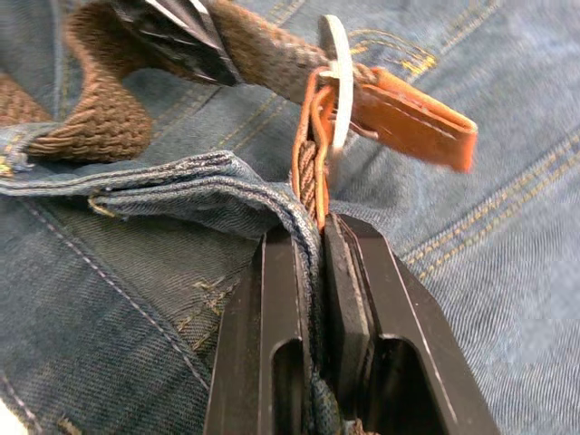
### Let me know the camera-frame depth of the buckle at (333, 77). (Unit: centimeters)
Approx. 9.5 centimeters.

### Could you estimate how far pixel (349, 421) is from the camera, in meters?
Approx. 0.066 meters.

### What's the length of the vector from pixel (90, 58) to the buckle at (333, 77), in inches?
Approx. 3.6 inches.

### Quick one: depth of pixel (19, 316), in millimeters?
Approx. 105 millimeters.

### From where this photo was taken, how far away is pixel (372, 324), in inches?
Approx. 2.4 inches.

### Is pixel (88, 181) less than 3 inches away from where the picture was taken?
Nope.

